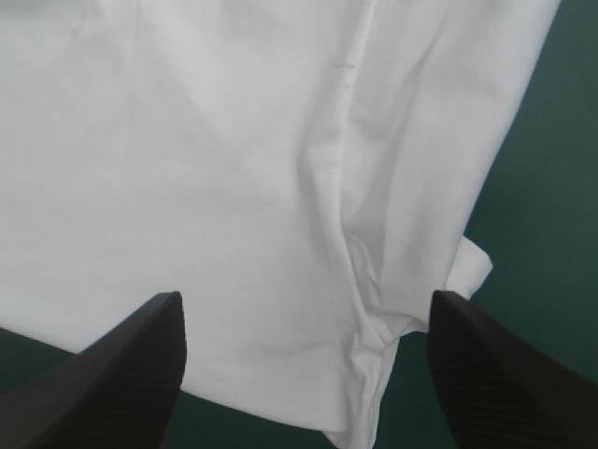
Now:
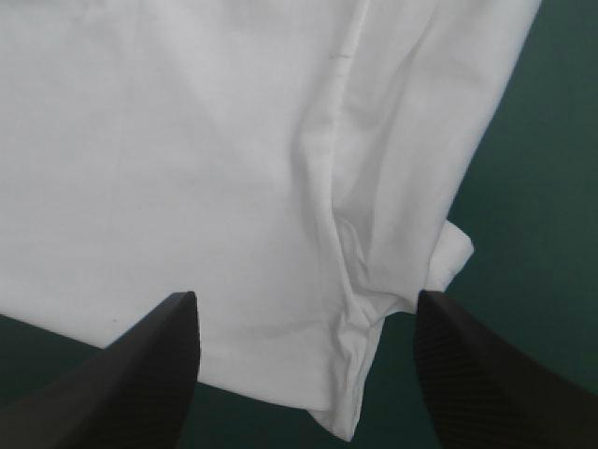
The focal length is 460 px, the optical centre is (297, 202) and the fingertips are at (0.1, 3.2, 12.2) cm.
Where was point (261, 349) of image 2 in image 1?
[271, 368]
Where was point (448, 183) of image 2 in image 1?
[464, 200]
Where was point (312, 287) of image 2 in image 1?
[323, 306]
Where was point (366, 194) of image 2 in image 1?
[377, 210]
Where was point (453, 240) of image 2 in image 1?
[470, 258]
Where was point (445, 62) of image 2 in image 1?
[456, 71]
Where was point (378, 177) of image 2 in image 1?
[389, 193]
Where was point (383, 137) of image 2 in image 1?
[393, 150]
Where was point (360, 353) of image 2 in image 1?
[374, 374]
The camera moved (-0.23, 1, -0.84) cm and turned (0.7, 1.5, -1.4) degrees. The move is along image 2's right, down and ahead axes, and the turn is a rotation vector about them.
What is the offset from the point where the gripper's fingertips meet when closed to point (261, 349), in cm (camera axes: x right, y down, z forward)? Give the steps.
In image 1: (271, 368)
Lens distortion: small
Without the rotation = (271, 368) rotated by (-0.7, -1.5, 1.4) degrees = (255, 374)
Shift in y = 374 - 349 = 25 px
Pixels from centre = 374 - 202 = 172 px
Depth = (focal length * move down - pixels from centre * move ahead) / shift = (460 * 1 - 172 * (-0.84)) / 25 = (460 - (-144.48)) / 25 = 604.48 / 25 = 24.2 cm
Right of the camera = (x - centre x) * depth / focal length = (261 - 297) * 24.2 / 460 = -1.9 cm
Down from the camera = (y - centre y) * depth / focal length = (349 - 202) * 24.2 / 460 = 7.7 cm
Offset = (right, down, depth) - fingertips = (-1.9, 7.7, 24.2) - (0.1, 3.2, 12.2) = (-2.0, 4.5, 12.0) cm
Between the fingers? no
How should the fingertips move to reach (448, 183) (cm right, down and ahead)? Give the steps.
In image 1: (464, 200)
Lens distortion: small
Without the rotation = (464, 200) rotated by (-0.7, -1.5, 1.4) degrees = (450, 210)
Shift in y = 210 - 183 = 27 px
Pixels from centre = 210 - 202 = 8 px
Depth = (focal length * move down - pixels from centre * move ahead) / shift = (460 * 1 - 8 * (-0.84)) / 27 = (460 - (-6.72)) / 27 = 466.72 / 27 = 17.3 cm
Right of the camera = (x - centre x) * depth / focal length = (448 - 297) * 17.3 / 460 = 5.7 cm
Down from the camera = (y - centre y) * depth / focal length = (183 - 202) * 17.3 / 460 = -0.7 cm
Offset = (right, down, depth) - fingertips = (5.7, -0.7, 17.3) - (0.1, 3.2, 12.2) = (5.6, -3.9, 5.1) cm
Between the fingers? no
